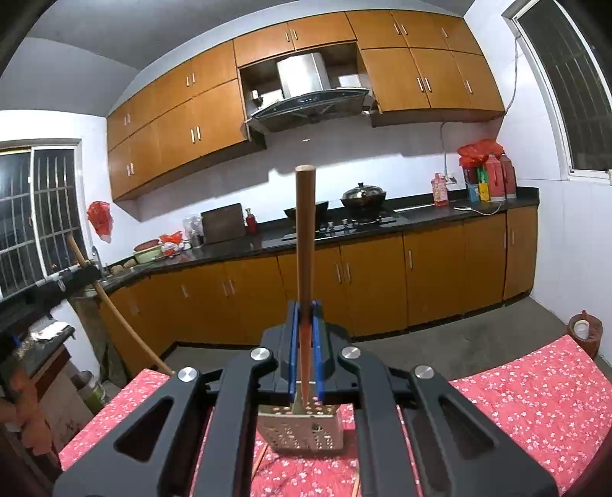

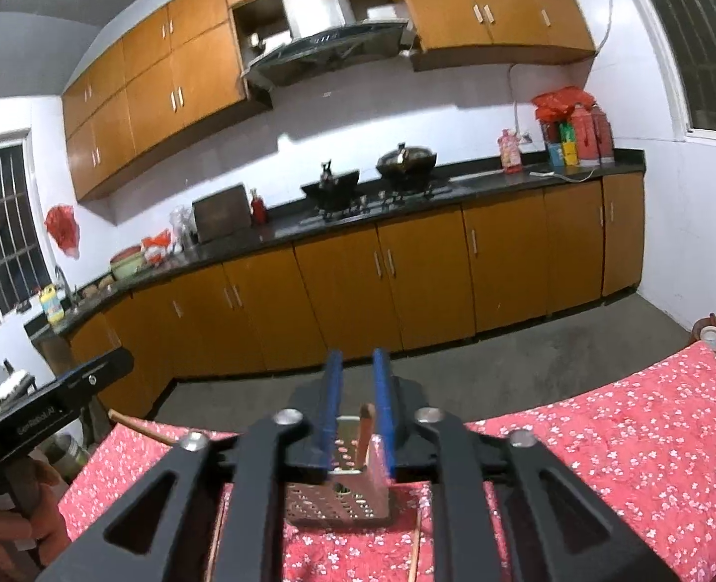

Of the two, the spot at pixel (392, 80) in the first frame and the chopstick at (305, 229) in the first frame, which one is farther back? spot at pixel (392, 80) in the first frame
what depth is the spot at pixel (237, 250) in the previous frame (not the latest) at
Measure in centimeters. 154
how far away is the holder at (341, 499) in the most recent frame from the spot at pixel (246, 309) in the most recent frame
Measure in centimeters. 139
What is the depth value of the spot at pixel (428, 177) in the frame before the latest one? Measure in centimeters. 170
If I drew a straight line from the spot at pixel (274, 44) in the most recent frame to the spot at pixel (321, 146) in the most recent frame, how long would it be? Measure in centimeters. 80
